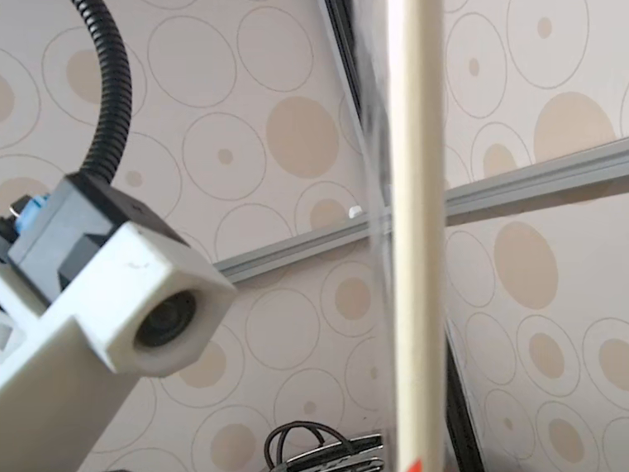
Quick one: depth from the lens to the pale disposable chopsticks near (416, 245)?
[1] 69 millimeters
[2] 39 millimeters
1
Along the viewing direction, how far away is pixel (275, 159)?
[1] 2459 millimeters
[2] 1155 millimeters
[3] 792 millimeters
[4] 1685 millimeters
3
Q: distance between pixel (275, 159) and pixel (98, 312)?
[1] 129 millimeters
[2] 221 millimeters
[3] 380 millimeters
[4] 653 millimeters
4
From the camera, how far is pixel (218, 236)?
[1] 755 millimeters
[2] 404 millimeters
1
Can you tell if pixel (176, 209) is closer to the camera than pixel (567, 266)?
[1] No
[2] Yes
1
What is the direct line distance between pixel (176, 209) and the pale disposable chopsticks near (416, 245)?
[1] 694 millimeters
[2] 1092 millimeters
1
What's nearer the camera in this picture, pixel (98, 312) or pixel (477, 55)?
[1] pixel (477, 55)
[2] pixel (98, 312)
2
